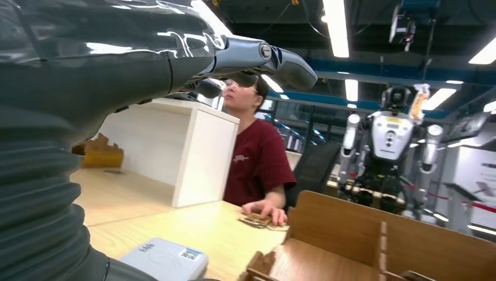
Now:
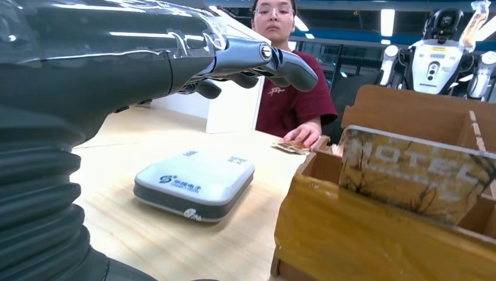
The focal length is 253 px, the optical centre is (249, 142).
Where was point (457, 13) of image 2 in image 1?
[405, 91]
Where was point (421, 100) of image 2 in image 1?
[350, 209]
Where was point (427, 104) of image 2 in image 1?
[354, 212]
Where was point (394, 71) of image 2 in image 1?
[358, 136]
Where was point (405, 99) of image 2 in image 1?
[338, 207]
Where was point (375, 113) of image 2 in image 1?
[313, 215]
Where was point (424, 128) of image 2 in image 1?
[351, 232]
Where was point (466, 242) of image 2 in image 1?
out of view
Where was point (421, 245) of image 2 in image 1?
out of view
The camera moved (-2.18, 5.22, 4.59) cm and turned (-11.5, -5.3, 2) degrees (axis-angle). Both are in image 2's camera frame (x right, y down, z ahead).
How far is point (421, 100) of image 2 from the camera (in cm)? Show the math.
In image 1: (350, 209)
Lens distortion: small
Corrected for the turn = (350, 209) rotated by (11.5, 5.3, -2) degrees = (376, 154)
Shift in y = 154 - 100 = 54 px
Pixels from centre = 154 - 142 = 12 px
Depth = (focal length * move down - pixels from centre * move ahead) / shift = (253 * 5.22 - 12 * 4.59) / 54 = (1320.66 - 55.08) / 54 = 1265.58 / 54 = 23.4 cm
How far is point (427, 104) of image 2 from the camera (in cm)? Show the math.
In image 1: (354, 212)
Lens distortion: small
Corrected for the turn = (354, 212) rotated by (11.5, 5.3, -2) degrees = (380, 157)
Shift in y = 157 - 104 = 53 px
Pixels from centre = 157 - 142 = 15 px
Depth = (focal length * move down - pixels from centre * move ahead) / shift = (253 * 5.22 - 15 * 4.59) / 53 = (1320.66 - 68.85) / 53 = 1251.81 / 53 = 23.6 cm
